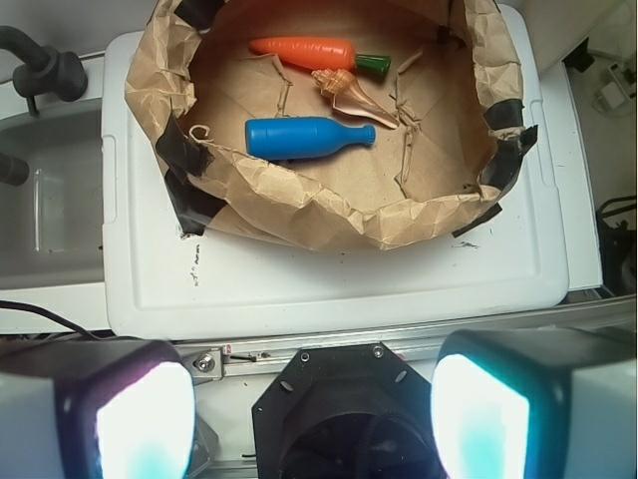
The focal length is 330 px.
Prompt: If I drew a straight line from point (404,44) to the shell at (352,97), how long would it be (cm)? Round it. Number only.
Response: 8

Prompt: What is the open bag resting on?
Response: A white plastic lid or board beside a sink

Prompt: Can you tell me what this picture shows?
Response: A robot's gripper camera looks down at an open brown paper bag holding a toy carrot, a seashell and a blue bottle, next to a grey sink.

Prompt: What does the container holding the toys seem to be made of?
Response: It seems to be made of crinkled brown paper.

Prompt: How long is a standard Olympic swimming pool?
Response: 50 metres

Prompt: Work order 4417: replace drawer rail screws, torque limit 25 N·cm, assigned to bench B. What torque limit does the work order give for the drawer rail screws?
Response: The work order gives a torque limit of 25 N·cm.

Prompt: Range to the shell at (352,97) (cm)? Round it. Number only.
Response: 29

